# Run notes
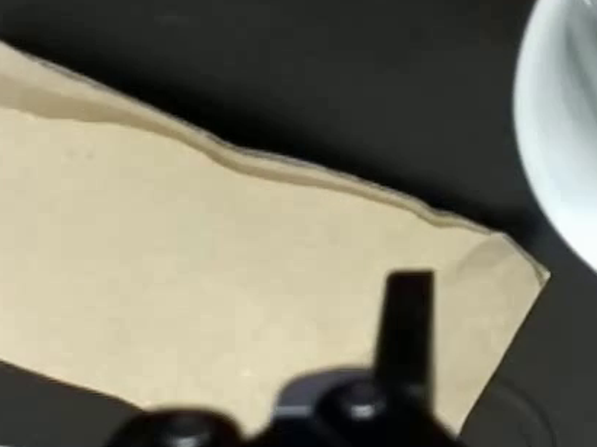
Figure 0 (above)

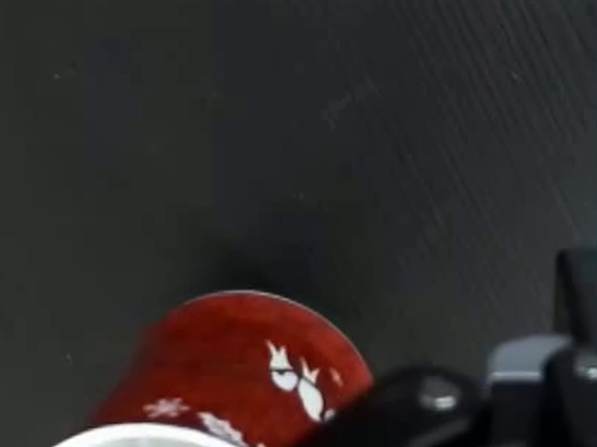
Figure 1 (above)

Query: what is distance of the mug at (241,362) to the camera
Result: ~32.3 cm
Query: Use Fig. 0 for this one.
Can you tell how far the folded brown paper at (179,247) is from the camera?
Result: ~30.1 cm
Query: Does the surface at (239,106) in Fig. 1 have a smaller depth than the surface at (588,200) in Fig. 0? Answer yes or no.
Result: no
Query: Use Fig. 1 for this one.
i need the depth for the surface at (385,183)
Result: ~34.4 cm
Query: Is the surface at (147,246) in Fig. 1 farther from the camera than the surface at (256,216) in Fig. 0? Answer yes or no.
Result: yes
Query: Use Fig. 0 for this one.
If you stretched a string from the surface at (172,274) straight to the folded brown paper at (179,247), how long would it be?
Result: ~1.1 cm
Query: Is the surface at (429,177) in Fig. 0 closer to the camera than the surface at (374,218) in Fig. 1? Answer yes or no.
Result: yes
